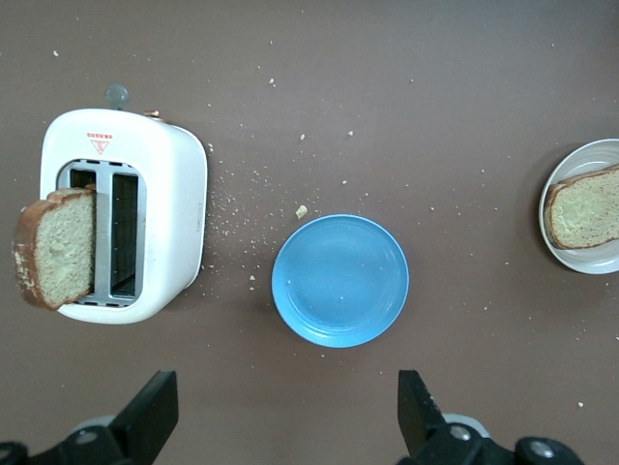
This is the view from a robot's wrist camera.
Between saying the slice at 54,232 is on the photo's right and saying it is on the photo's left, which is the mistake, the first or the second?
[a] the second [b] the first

b

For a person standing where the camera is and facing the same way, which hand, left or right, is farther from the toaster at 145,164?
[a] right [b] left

a

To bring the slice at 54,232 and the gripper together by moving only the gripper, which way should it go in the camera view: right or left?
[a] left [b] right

a

